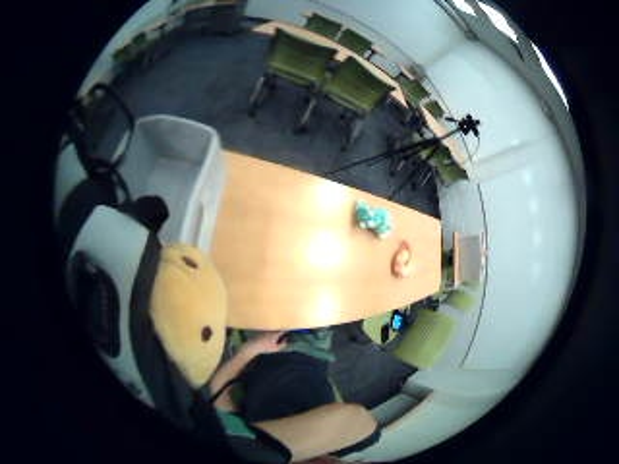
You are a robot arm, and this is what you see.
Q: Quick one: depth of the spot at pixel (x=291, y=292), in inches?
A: 15.0 in
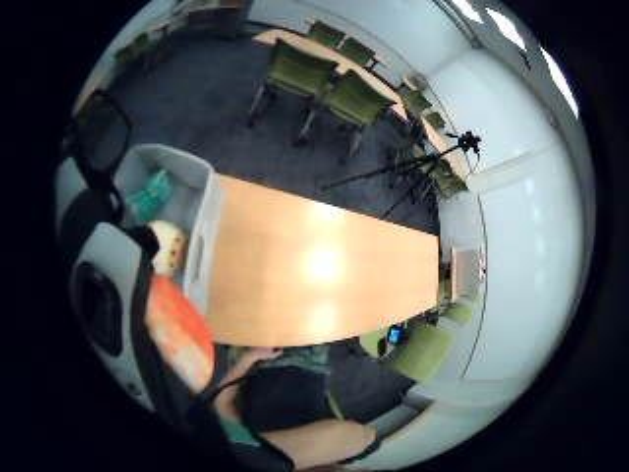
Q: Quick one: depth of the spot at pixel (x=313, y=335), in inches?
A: 15.6 in
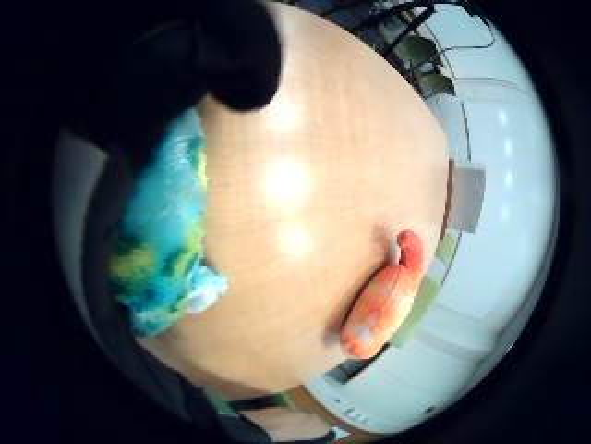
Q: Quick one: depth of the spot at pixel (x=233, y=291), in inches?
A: 1.9 in
